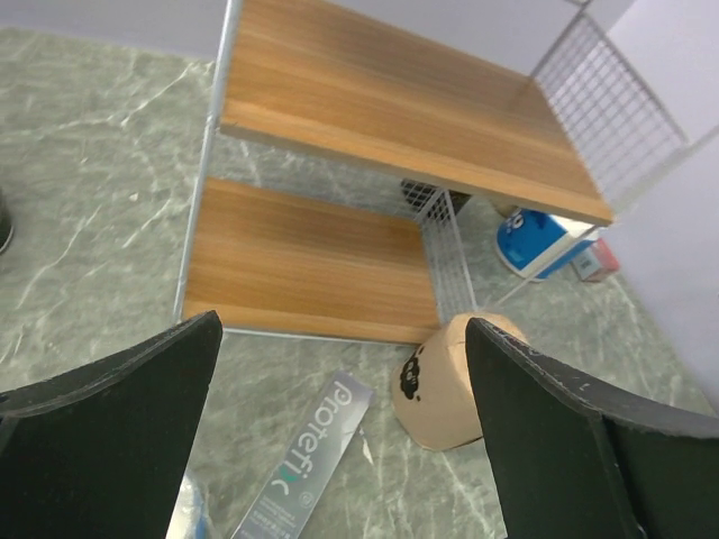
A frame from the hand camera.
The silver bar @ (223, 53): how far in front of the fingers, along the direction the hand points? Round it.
0.19 metres
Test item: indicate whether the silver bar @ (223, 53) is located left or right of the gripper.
left
